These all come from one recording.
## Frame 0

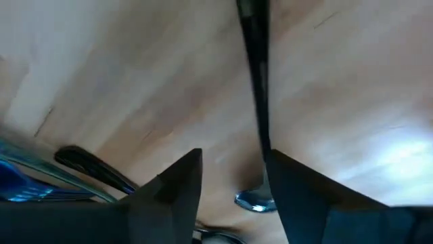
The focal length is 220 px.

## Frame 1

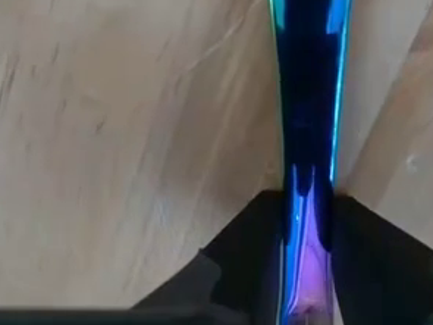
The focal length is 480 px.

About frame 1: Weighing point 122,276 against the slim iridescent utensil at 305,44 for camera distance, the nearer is the slim iridescent utensil at 305,44.
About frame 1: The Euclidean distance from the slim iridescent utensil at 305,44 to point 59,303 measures 81 mm.
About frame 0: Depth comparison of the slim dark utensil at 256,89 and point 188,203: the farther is the slim dark utensil at 256,89.
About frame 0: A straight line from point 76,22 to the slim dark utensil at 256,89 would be 75 mm long.
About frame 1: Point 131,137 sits 95 mm from the camera.
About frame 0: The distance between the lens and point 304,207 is 72 mm.
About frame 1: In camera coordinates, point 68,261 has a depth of 110 mm.
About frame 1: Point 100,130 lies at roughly 95 mm from the camera.
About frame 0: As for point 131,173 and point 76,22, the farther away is point 131,173.
